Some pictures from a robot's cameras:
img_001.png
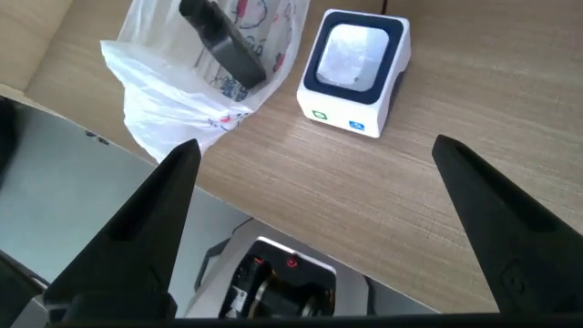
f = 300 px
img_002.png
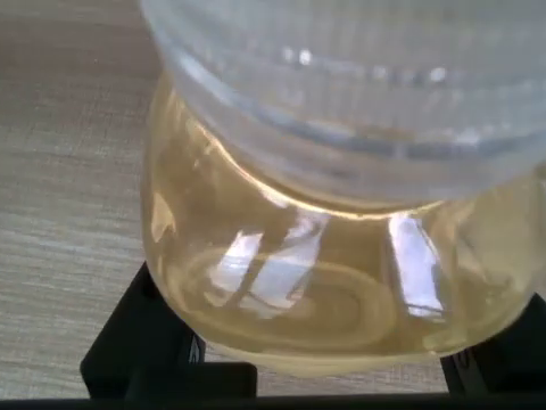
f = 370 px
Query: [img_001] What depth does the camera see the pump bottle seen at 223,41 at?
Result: Approx. 33 cm
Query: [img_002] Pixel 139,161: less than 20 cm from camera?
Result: No
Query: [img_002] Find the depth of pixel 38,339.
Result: Approx. 20 cm
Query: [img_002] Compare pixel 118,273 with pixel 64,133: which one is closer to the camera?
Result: Pixel 118,273
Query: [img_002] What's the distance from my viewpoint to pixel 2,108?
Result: Approx. 26 cm
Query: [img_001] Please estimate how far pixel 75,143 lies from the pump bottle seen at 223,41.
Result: Approx. 175 cm
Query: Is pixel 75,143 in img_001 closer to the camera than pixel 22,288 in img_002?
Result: No
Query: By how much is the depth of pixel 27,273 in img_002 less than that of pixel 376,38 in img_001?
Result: 9 cm
